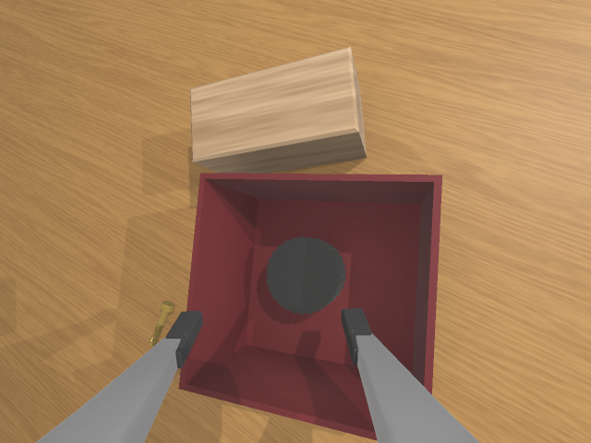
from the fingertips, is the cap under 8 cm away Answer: Yes
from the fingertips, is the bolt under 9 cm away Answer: No
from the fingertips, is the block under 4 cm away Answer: No
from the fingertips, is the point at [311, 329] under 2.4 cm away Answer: No
